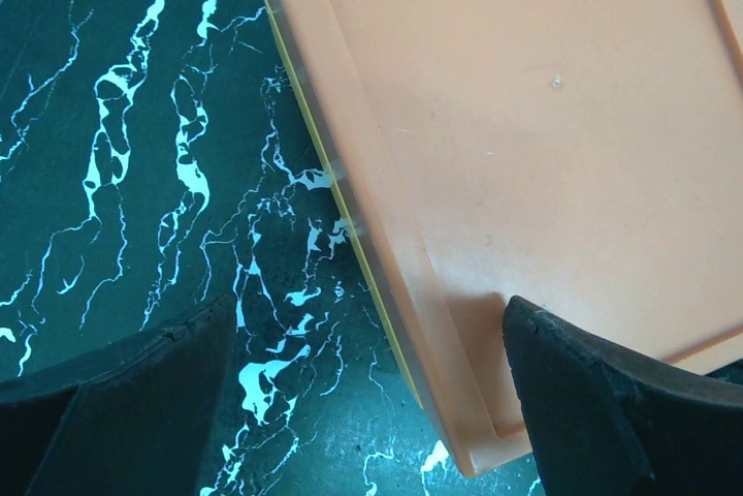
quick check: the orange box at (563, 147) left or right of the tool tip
right
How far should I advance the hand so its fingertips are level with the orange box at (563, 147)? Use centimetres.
4.5 cm
